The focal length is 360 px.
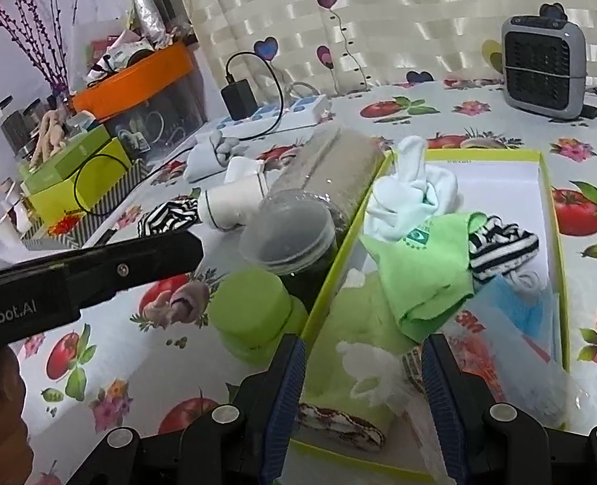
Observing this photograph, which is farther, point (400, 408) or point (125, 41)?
point (125, 41)

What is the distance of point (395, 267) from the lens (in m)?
0.218

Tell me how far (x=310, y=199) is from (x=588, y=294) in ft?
0.712

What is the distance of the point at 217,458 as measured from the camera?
2.55 inches

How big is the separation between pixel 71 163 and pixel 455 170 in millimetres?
649

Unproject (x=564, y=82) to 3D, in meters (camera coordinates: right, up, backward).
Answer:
(0.308, 0.199, -0.316)

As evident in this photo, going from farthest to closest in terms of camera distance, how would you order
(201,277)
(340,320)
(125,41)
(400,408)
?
1. (125,41)
2. (201,277)
3. (340,320)
4. (400,408)

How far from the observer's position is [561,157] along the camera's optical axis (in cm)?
30.3

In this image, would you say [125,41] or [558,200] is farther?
[125,41]

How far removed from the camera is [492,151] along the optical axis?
29.2cm

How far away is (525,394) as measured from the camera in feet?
0.412

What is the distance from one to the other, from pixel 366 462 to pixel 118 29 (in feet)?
2.837

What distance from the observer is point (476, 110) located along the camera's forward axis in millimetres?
439

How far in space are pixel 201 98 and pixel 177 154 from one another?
201 mm

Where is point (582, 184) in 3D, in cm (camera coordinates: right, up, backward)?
(26.4, 5.8, -26.2)

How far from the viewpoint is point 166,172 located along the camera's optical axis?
0.638 m

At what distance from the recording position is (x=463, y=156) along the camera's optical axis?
308 millimetres

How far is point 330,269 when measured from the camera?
250 mm

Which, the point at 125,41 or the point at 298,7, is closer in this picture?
the point at 298,7

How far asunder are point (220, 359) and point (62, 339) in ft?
0.857

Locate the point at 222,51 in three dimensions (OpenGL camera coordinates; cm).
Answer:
(-16.9, 38.6, -66.0)

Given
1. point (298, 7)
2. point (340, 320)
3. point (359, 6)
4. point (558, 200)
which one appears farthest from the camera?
point (298, 7)

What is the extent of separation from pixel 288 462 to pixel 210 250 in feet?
0.805
